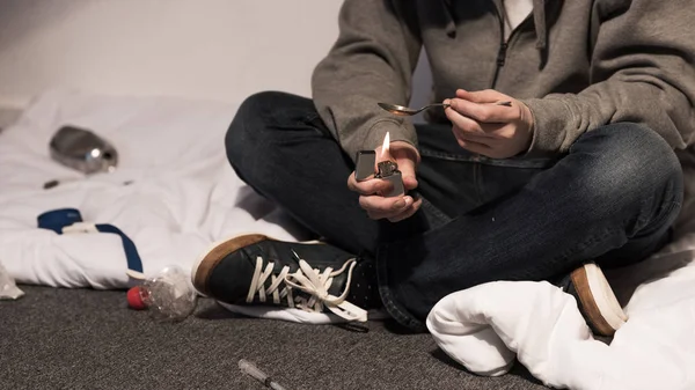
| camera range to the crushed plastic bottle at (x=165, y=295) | 1.73 m |
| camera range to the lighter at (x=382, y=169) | 1.56 m |
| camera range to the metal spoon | 1.56 m |
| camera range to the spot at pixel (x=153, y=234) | 1.89 m |
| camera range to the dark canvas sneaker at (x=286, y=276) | 1.70 m |
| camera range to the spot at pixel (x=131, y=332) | 1.69 m |
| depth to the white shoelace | 1.69 m |
